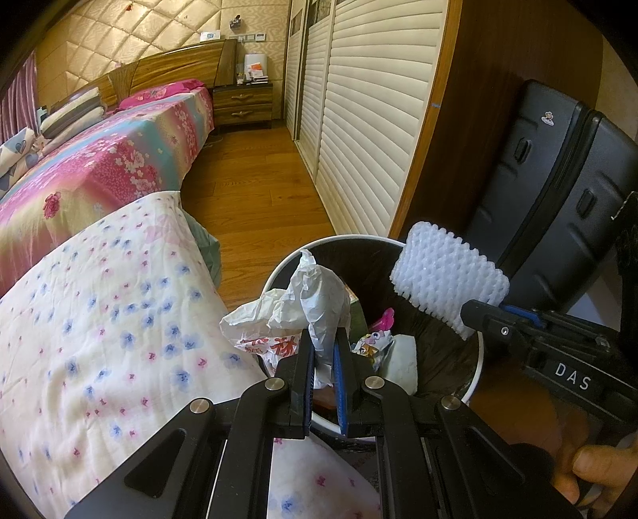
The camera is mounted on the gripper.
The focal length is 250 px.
Range to the nightstand located at [243, 106]? 158.0 centimetres
Estimate the camera's range to the wardrobe located at [359, 119]. 61.9 centimetres
Which is nearest the camera out of the surface at [471, 317] and the surface at [271, 214]? The surface at [471, 317]
The surface at [216, 376] is less than 5.7 centimetres from camera, true? Reply YES or NO. NO
How far from the camera would you say the surface at [391, 107] is? 43.5 centimetres
The surface at [174, 177] is how far from the camera? 78.7 centimetres
